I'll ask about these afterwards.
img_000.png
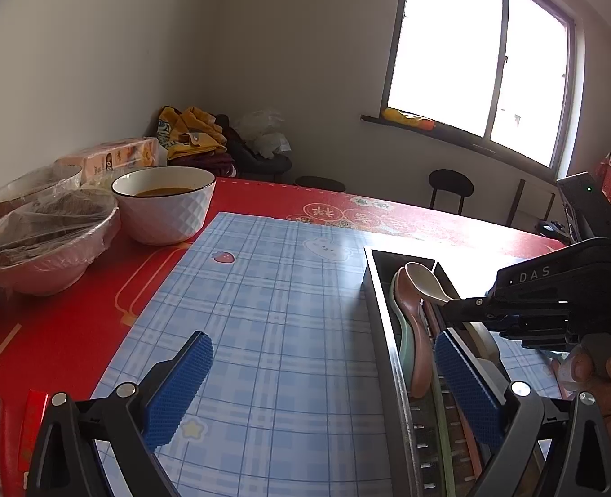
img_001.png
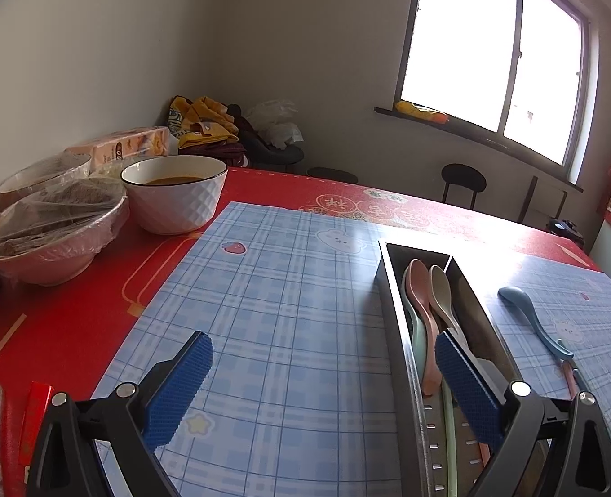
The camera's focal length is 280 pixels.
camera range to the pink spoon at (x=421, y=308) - 8.9 in
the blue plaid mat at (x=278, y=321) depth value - 8.8 in
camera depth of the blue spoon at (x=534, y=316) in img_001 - 9.5 in
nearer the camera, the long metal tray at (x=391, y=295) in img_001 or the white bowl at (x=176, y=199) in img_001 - the long metal tray
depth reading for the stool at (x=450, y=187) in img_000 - 47.8 in
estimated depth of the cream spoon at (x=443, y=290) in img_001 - 10.0 in
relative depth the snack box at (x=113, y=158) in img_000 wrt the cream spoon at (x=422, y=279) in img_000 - 8.1 in
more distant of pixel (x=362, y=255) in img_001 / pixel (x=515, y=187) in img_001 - pixel (x=515, y=187) in img_001
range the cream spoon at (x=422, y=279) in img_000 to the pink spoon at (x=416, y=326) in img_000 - 2.6 in
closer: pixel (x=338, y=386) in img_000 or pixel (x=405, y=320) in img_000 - pixel (x=338, y=386) in img_000
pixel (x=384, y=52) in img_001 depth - 39.4 in
